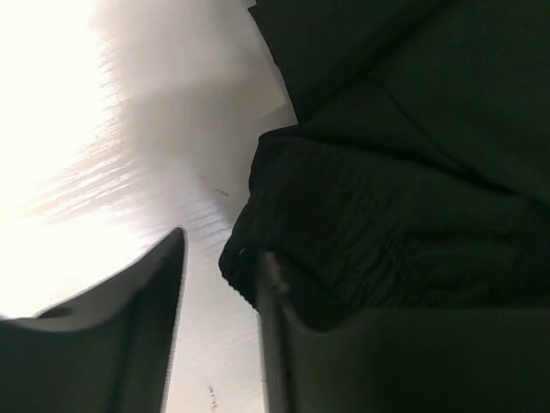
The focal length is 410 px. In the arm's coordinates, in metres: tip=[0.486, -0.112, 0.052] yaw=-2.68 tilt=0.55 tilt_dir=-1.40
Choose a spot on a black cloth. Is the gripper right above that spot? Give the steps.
Black cloth: pixel (416, 189)
Going straight down, the gripper lands at: (207, 197)
Gap right in the image ≈ 0.084 m
Gap up in the image ≈ 0.009 m
Image right, in the arm's axes = (cos(yaw), sin(yaw)) = (cos(-2.68), sin(-2.68)) = (-0.895, -0.445)
Image up, in the arm's axes = (-sin(yaw), cos(yaw)) = (0.445, -0.895)
Move = gap right × image right + gap up × image up = 0.084 × (-0.895, -0.445) + 0.009 × (0.445, -0.895) = (-0.071, -0.045) m
Target = tip + move = (0.486, -0.112) + (-0.071, -0.045) = (0.415, -0.157) m
Length of the move = √((-0.071)² + (-0.045)²) = 0.084 m
Lined up (within 0.02 m)? 0.084 ≥ 0.02, so no
